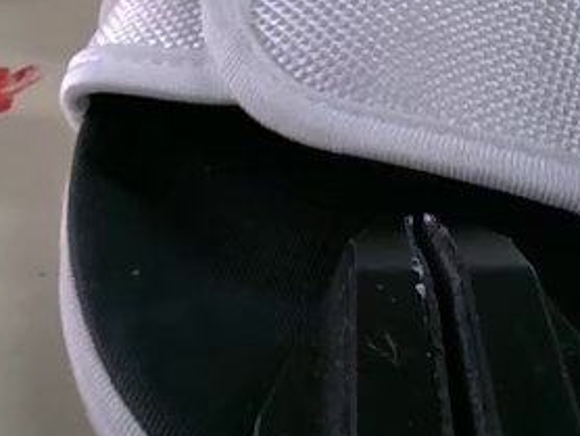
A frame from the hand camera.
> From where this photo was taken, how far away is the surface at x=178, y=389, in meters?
approx. 0.098 m
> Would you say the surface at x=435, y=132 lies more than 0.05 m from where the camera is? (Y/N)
Y
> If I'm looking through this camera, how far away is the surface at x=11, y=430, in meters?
approx. 0.117 m
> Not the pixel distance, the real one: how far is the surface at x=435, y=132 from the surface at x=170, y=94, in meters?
approx. 0.035 m
